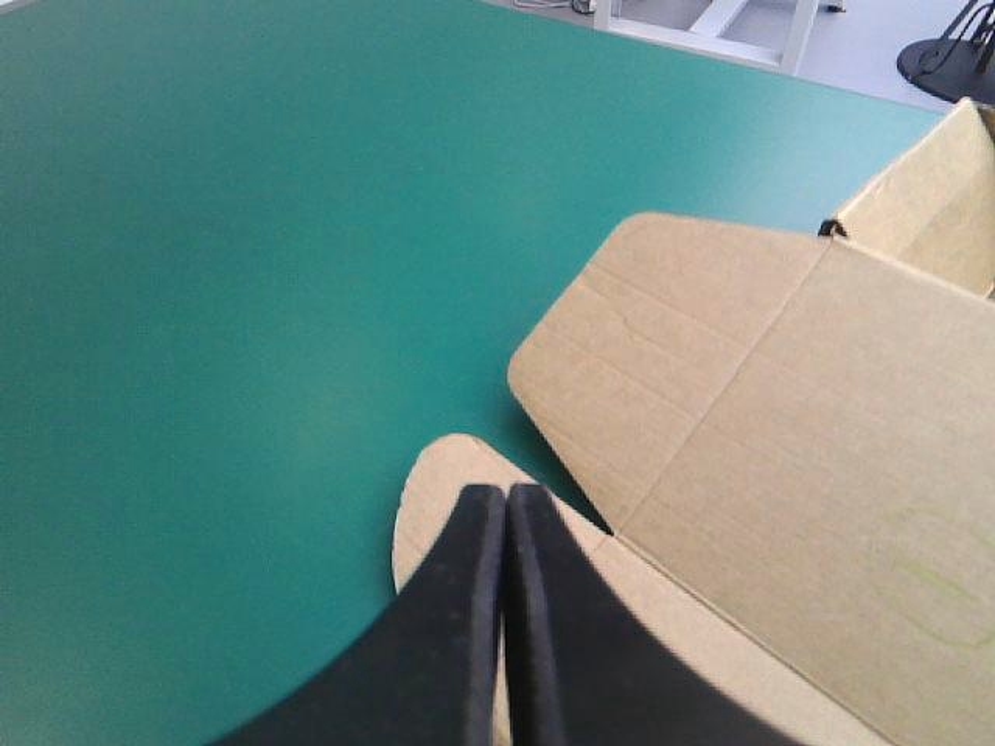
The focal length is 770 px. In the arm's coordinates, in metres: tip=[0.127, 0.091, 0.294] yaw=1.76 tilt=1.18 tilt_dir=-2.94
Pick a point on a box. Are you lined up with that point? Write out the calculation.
Box: at (747, 404)
Going straight down, the gripper lands: below the picture
Error right in the picture ≈ 0.107 m
Error up in the picture ≈ 0.162 m
Picture right, in the arm's axes = (cos(yaw), sin(yaw)) = (cos(1.76), sin(1.76)) = (-0.188, 0.982)
Picture up, in the arm's axes = (-sin(yaw), cos(yaw)) = (-0.982, -0.188)
Move = error right × picture right + error up × picture up = 0.107 × (-0.188, 0.982) + 0.162 × (-0.982, -0.188) = (-0.179, 0.075) m
Target = tip + move = (0.127, 0.091) + (-0.179, 0.075) = (-0.052, 0.166) m
Length of the move = √((-0.179)² + 0.075²) = 0.194 m
Lined up (within 0.02 m)? 0.194 ≥ 0.02, so no
